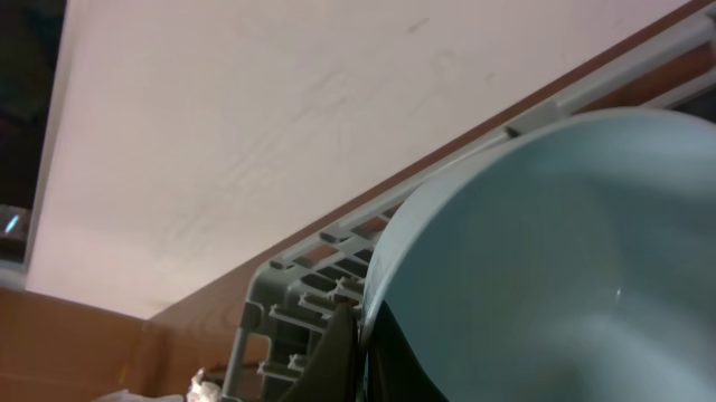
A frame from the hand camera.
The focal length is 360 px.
How much more remote from the camera is point (100, 204) than point (231, 64)? Reply in plain English. 26.4 cm, approximately.
What depth does the camera see point (666, 229) at? Reply in plain English. It's 12.4 cm away.
When you look at this photo, can you tell me which of the two, point (162, 165) or point (525, 128), is positioned farther away from the camera that took it? Reply in plain English. My answer is point (162, 165).
